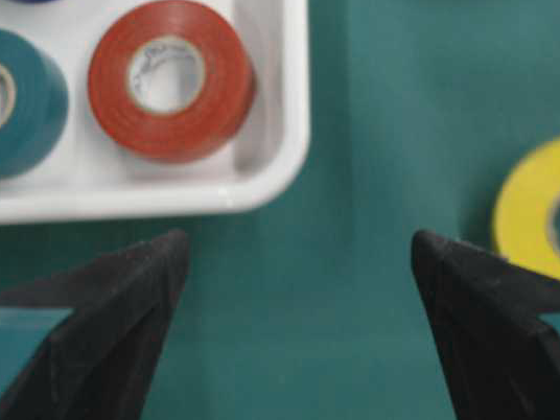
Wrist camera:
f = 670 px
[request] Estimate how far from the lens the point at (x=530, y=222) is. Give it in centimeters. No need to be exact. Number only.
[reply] 26
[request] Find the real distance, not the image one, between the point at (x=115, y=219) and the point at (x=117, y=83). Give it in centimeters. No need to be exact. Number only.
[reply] 6
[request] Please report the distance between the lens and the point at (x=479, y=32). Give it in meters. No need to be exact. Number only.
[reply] 0.30
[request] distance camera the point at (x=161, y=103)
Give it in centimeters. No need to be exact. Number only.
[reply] 31
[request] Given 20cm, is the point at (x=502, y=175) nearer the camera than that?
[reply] Nope.
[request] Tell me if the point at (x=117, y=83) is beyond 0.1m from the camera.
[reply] Yep.
